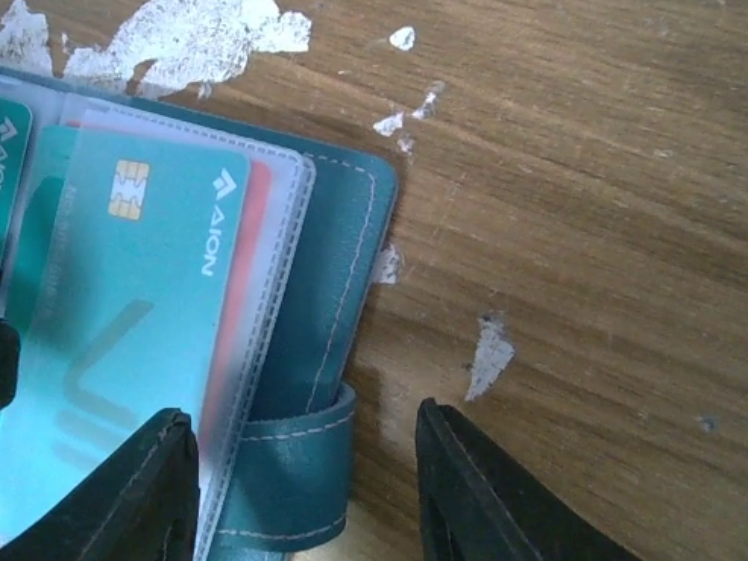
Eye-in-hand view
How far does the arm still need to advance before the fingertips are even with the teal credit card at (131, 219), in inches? 1.2 in.
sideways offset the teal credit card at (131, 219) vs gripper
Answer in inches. Left: 1.3 in.
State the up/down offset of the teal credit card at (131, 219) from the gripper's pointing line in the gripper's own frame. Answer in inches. Up: 1.0 in.
